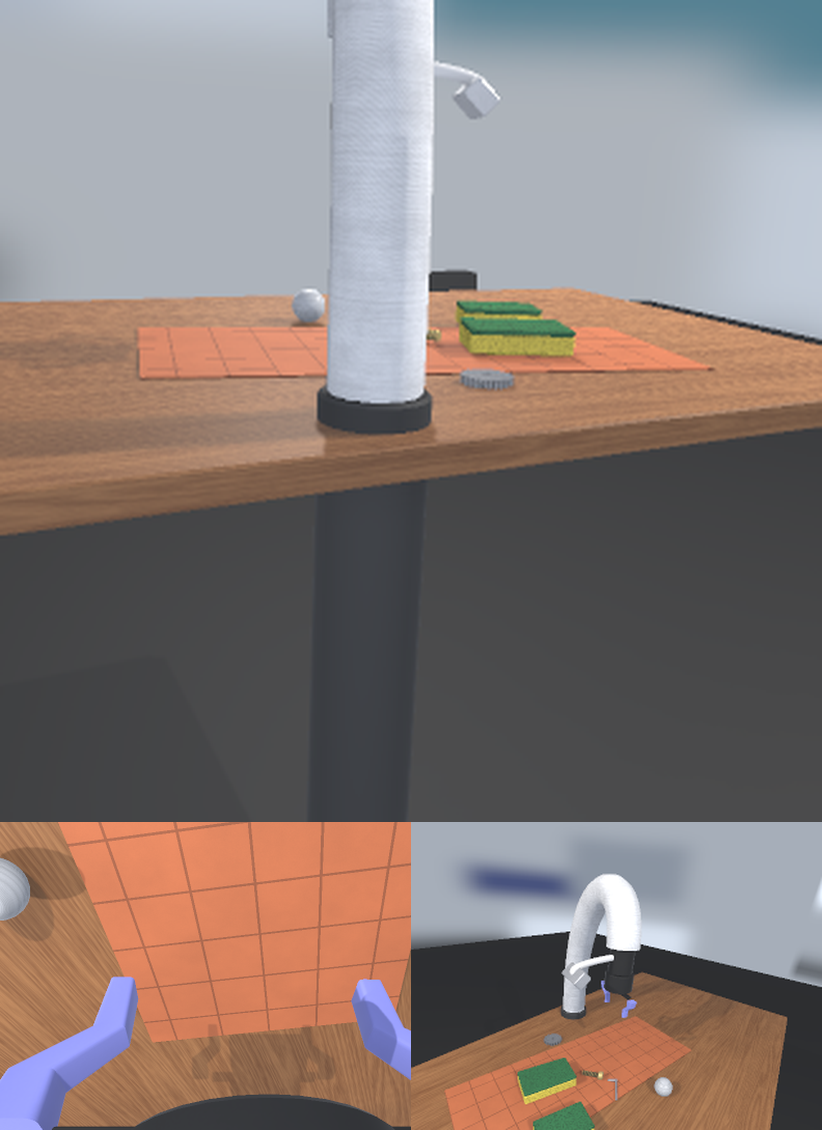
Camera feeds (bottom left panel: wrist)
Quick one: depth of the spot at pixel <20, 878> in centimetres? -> 26.5
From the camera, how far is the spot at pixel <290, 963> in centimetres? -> 33.9
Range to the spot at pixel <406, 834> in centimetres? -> 25.8
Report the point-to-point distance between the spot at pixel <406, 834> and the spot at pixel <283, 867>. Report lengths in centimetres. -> 8.0
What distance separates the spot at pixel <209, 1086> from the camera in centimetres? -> 47.9
